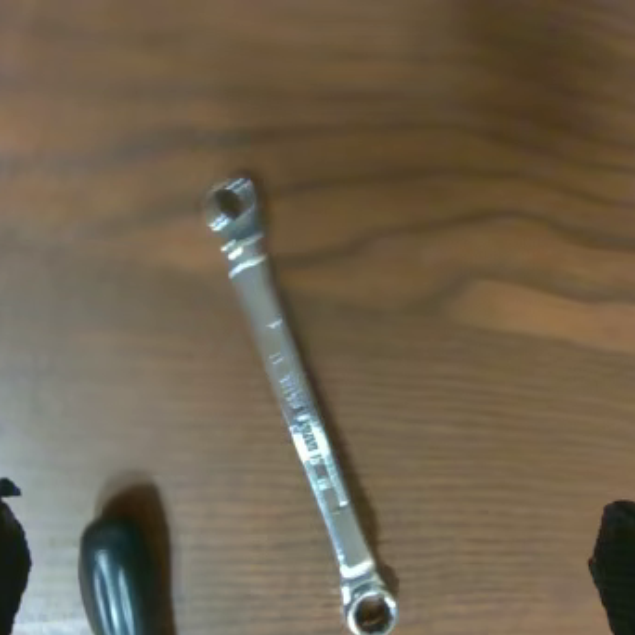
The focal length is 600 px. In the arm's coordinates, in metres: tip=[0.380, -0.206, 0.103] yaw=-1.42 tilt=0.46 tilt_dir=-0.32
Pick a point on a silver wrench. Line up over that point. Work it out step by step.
Silver wrench: pixel (233, 207)
Where the gripper would land: (232, 428)
Error right in the image ≈ -0.001 m
Error up in the image ≈ 0.074 m
Image right, in the arm's axes = (cos(yaw), sin(yaw)) = (cos(-1.42), sin(-1.42)) = (0.150, -0.989)
Image up, in the arm's axes = (-sin(yaw), cos(yaw)) = (0.989, 0.150)
Move = error right × image right + error up × image up = -0.001 × (0.150, -0.989) + 0.074 × (0.989, 0.150) = (0.073, 0.012) m
Target = tip + move = (0.380, -0.206) + (0.073, 0.012) = (0.453, -0.194) m
Distance to move = √(0.073² + 0.012²) = 0.074 m
Lined up already (within 0.02 m)? 0.074 ≥ 0.02, so no
